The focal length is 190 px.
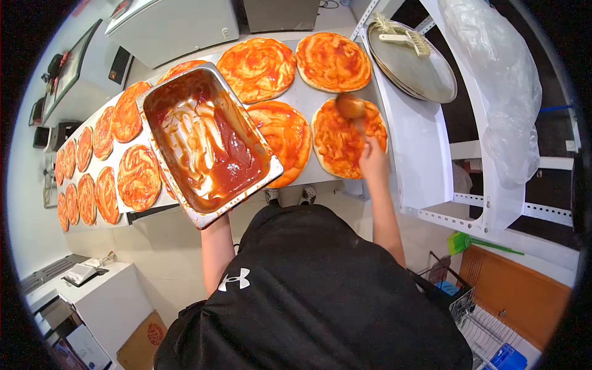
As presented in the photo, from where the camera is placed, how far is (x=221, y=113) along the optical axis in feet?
0.995

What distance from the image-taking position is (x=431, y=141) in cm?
50.1

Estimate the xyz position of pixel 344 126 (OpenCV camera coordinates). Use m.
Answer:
(0.132, -0.194, 0.496)

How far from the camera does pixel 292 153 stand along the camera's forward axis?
48.7 centimetres

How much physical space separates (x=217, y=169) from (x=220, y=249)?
0.145 metres

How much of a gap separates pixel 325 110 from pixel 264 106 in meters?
0.167

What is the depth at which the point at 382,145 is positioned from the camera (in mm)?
505

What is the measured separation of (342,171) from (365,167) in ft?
0.415

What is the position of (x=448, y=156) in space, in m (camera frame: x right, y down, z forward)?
(0.550, -0.143, 0.516)

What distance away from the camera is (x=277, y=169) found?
0.281 meters

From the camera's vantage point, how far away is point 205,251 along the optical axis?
0.318 meters

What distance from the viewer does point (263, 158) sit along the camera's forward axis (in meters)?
0.288

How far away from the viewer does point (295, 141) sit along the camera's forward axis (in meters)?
0.487

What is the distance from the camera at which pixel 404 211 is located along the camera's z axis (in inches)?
20.24

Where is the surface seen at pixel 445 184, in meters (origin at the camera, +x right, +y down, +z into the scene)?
(0.520, -0.041, 0.516)
